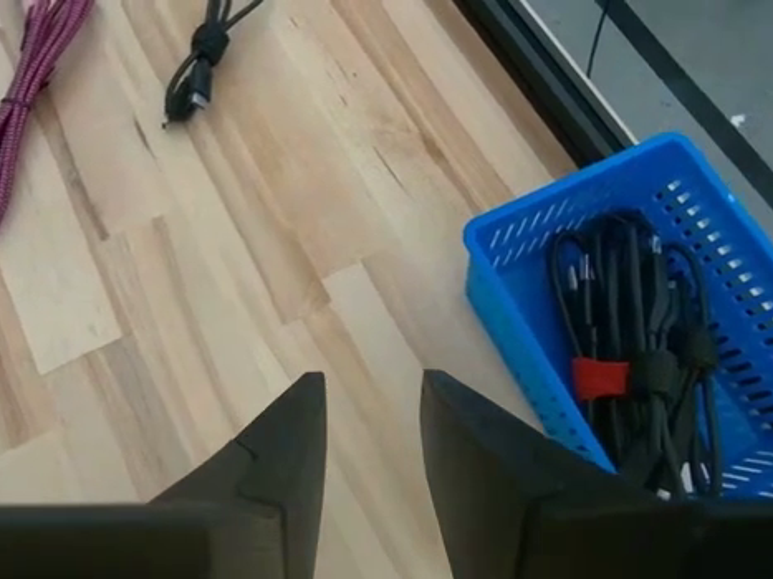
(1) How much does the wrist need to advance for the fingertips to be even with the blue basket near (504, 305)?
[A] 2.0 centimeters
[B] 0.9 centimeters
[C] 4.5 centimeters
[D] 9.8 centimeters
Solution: D
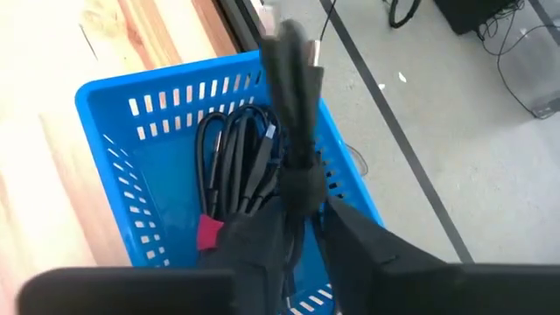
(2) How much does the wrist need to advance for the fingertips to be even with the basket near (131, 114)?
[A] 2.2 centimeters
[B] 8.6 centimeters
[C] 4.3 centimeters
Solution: C
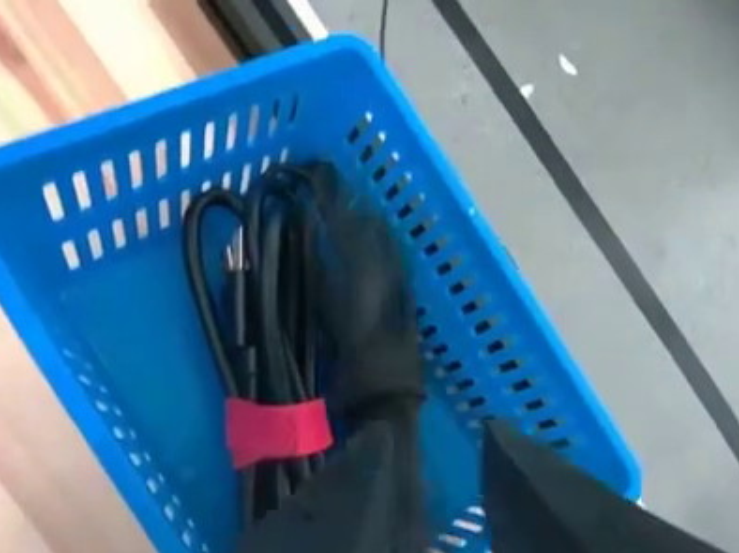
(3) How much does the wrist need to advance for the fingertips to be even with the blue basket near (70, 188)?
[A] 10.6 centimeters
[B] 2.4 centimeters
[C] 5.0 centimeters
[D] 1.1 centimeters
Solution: C
